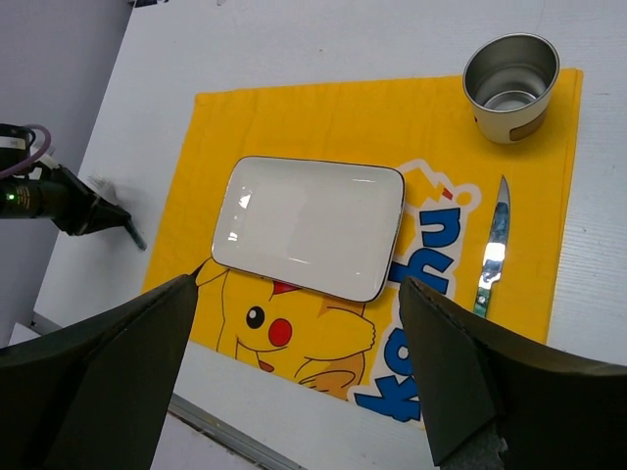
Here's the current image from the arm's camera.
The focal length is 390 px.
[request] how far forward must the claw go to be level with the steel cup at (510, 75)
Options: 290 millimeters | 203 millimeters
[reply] 290 millimeters
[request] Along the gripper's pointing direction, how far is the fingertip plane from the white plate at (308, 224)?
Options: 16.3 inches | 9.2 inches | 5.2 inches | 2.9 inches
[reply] 9.2 inches
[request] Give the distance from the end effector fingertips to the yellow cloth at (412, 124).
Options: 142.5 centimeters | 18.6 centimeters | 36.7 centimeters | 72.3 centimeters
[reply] 36.7 centimeters
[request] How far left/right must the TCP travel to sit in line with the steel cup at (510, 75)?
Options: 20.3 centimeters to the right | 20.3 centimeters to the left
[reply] 20.3 centimeters to the right
